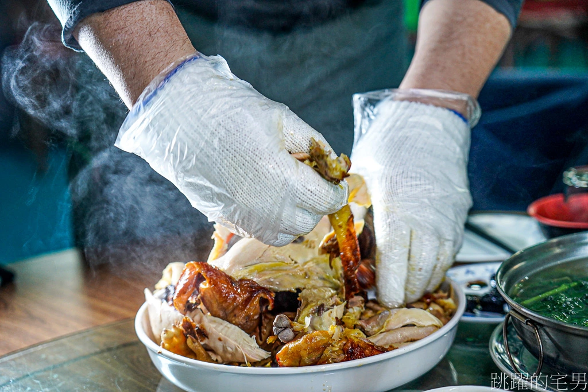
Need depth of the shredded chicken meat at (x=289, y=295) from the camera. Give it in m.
0.637

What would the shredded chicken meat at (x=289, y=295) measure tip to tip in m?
0.246

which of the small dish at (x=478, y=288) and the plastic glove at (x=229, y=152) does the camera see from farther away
small dish

